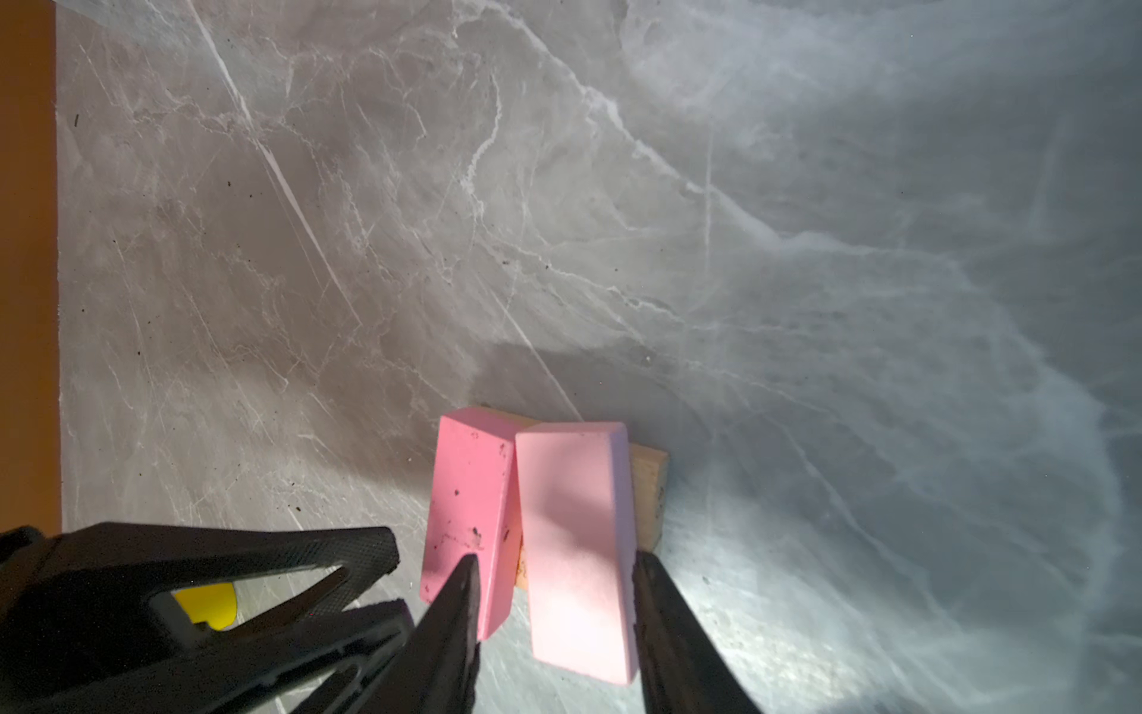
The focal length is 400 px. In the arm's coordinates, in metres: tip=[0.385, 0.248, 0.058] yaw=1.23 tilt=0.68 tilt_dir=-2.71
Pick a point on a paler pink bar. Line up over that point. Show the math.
Paler pink bar: at (574, 531)
Spot straight below the gripper: (579, 549)
Error right in the image ~ -0.002 m
Error up in the image ~ 0.005 m
Image right, in the arm's axes = (cos(yaw), sin(yaw)) = (cos(1.23), sin(1.23)) = (0.334, 0.942)
Image up, in the arm's axes = (-sin(yaw), cos(yaw)) = (-0.942, 0.334)
Move = error right * image right + error up * image up = -0.002 * (0.334, 0.942) + 0.005 * (-0.942, 0.334) = (-0.005, 0.000) m
Target = tip + move = (0.385, 0.248) + (-0.005, 0.000) = (0.380, 0.248) m
Distance to move = sqrt((-0.005)**2 + 0.000**2) = 0.005 m
Lined up before moving (within 0.02 m)? 0.005 < 0.02, so yes
